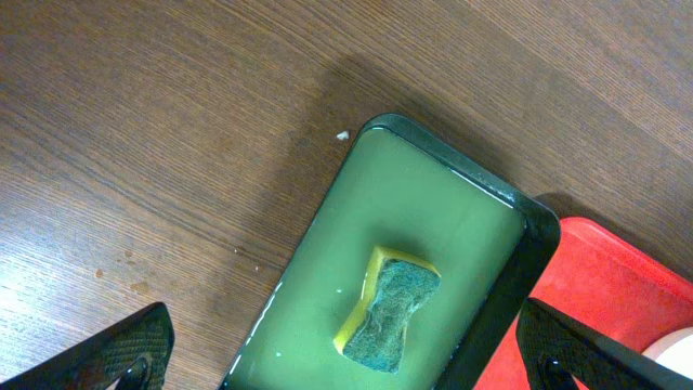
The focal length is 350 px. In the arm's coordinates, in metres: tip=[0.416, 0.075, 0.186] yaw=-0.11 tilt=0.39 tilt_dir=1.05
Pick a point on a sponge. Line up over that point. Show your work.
Sponge: pixel (403, 277)
Going straight down, the gripper lands at: (306, 212)
Error right in the image: about 0.074 m
Error up in the image: about -0.048 m
Image right, in the arm's axes = (cos(yaw), sin(yaw)) = (cos(-0.11), sin(-0.11)) = (0.994, -0.110)
Image up, in the arm's axes = (-sin(yaw), cos(yaw)) = (0.110, 0.994)
Move = error right * image right + error up * image up = 0.074 * (0.994, -0.110) + (-0.048) * (0.110, 0.994) = (0.068, -0.056) m
Target = tip + move = (0.416, 0.075) + (0.068, -0.056) = (0.484, 0.019) m
Distance to move = sqrt(0.068^2 + (-0.056)^2) = 0.088 m
Lined up before moving (within 0.02 m)? 0.088 >= 0.02, so no
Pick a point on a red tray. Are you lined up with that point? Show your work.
Red tray: pixel (602, 282)
Going straight down, the gripper lands at: (306, 212)
Error right in the image: about 0.289 m
Error up in the image: about -0.073 m
Image right, in the arm's axes = (cos(yaw), sin(yaw)) = (cos(-0.11), sin(-0.11)) = (0.994, -0.110)
Image up, in the arm's axes = (-sin(yaw), cos(yaw)) = (0.110, 0.994)
Move = error right * image right + error up * image up = 0.289 * (0.994, -0.110) + (-0.073) * (0.110, 0.994) = (0.279, -0.104) m
Target = tip + move = (0.416, 0.075) + (0.279, -0.104) = (0.695, -0.029) m
Distance to move = sqrt(0.279^2 + (-0.104)^2) = 0.298 m
Lined up (within 0.02 m)? 0.298 >= 0.02, so no
